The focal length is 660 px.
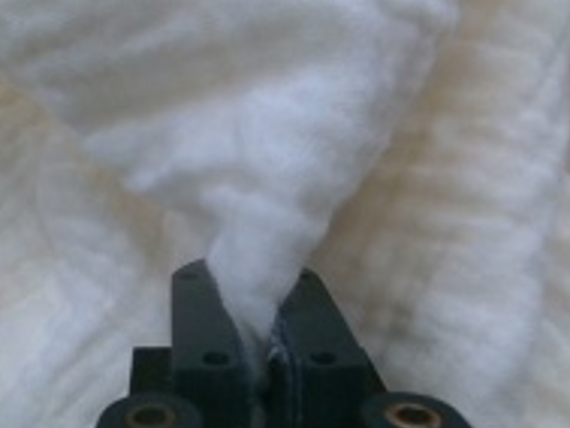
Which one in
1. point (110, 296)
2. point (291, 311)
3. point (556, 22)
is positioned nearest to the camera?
point (291, 311)

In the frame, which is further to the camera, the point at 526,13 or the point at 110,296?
the point at 526,13

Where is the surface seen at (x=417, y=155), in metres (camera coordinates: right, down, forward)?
(0.023, -0.010, 0.125)

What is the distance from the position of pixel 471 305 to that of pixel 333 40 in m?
0.046

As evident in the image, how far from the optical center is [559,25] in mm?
137

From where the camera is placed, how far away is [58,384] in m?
0.098

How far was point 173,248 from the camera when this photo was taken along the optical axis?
0.124 metres

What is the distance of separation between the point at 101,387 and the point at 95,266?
31mm

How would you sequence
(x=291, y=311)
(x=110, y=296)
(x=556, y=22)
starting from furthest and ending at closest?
(x=556, y=22), (x=110, y=296), (x=291, y=311)

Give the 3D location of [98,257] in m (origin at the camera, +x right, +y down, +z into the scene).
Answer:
(-0.036, 0.008, 0.123)

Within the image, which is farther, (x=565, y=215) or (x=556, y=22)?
(x=556, y=22)

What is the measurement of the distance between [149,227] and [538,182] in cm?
6.8

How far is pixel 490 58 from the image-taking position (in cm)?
13.7

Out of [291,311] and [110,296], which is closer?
[291,311]

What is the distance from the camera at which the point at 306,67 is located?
0.354 ft

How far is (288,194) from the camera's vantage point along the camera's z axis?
0.101 metres

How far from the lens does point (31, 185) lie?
0.145m

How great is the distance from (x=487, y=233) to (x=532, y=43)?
49 mm

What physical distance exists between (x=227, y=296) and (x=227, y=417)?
0.081ft

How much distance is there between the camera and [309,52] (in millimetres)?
108

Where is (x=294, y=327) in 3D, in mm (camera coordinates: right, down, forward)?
(1, 15, 85)

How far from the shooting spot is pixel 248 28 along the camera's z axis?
10.5cm
